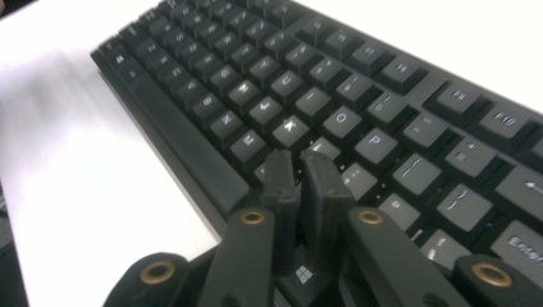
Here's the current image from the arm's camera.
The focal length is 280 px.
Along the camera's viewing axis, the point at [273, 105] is 14.0 centimeters out.
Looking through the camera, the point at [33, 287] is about 14.1 centimeters away.
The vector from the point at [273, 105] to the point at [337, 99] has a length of 3.2 centimeters.
